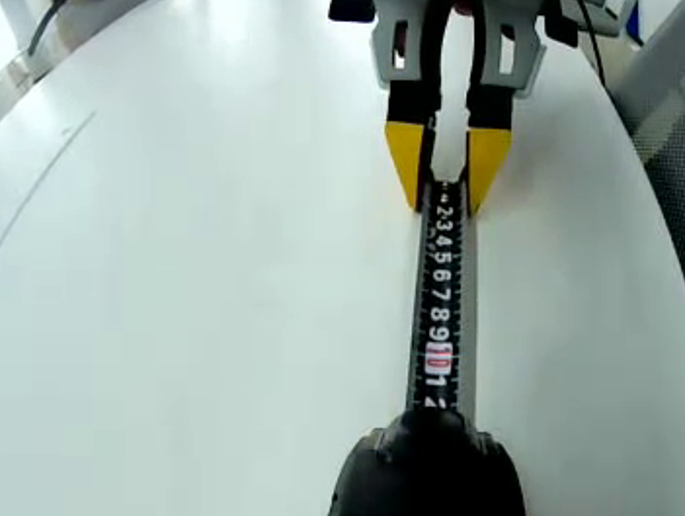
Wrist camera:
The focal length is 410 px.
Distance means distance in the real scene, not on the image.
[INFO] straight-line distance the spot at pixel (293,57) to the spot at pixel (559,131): 0.284 meters
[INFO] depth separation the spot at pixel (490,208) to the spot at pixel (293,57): 0.186 meters
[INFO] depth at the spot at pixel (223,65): 0.445 meters
